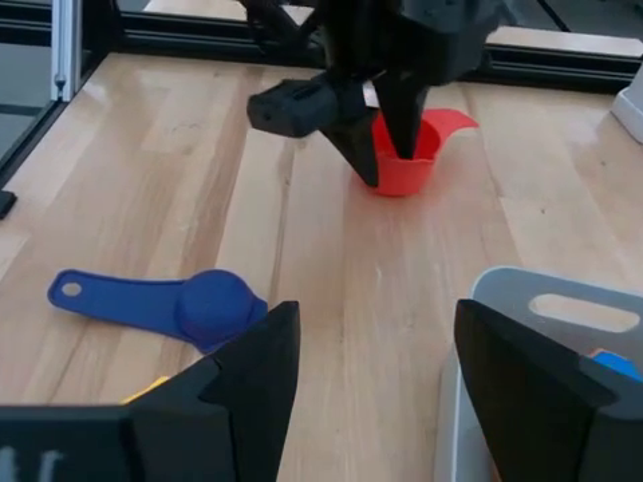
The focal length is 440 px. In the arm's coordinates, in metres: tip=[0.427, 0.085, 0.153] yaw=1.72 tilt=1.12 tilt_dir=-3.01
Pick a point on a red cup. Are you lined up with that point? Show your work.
Red cup: pixel (405, 173)
Where the gripper would land if lowered straight down: below the image
Offset right in the image: about 0.049 m
Offset up in the image: about 0.220 m
Image right, in the arm's axes = (cos(yaw), sin(yaw)) = (cos(1.72), sin(1.72)) = (-0.149, 0.989)
Image up, in the arm's axes = (-sin(yaw), cos(yaw)) = (-0.989, -0.149)
Move = offset right * image right + offset up * image up = 0.049 * (-0.149, 0.989) + 0.220 * (-0.989, -0.149) = (-0.225, 0.016) m
New position = tip + move = (0.427, 0.085) + (-0.225, 0.016) = (0.202, 0.101) m
Length of the move = sqrt((-0.225)^2 + 0.016^2) = 0.226 m
Lined up (within 0.02 m)? 0.226 >= 0.02, so no
